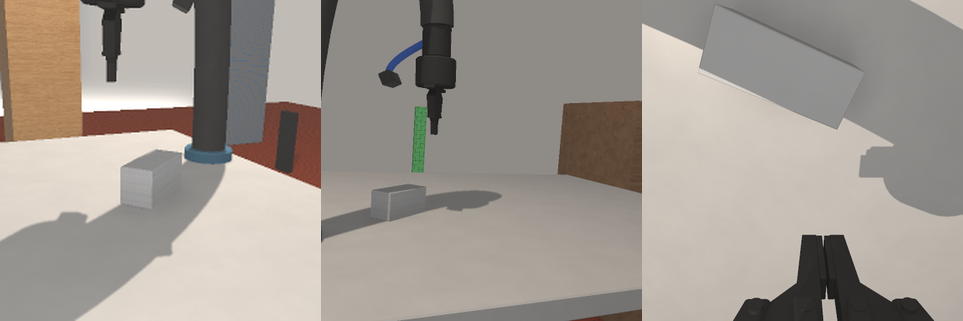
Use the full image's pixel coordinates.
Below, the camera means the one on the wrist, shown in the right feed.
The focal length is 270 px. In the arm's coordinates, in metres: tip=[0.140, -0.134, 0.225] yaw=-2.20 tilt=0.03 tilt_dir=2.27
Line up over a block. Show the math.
Block: pixel (778, 67)
Going straight down, the gripper lands at: (811, 125)
Error right in the image ≈ -0.025 m
Error up in the image ≈ 0.058 m
Image right, in the arm's axes = (cos(yaw), sin(yaw)) = (cos(-2.20), sin(-2.20)) = (-0.589, -0.808)
Image up, in the arm's axes = (-sin(yaw), cos(yaw)) = (0.808, -0.589)
Move = error right × image right + error up × image up = -0.025 × (-0.589, -0.808) + 0.058 × (0.808, -0.589) = (0.062, -0.014) m
Goal = tip + move = (0.140, -0.134) + (0.062, -0.014) = (0.202, -0.148) m
Distance to move = √(0.062² + (-0.014)²) = 0.064 m
Lined up already (within 0.02 m)? 0.064 ≥ 0.02, so no
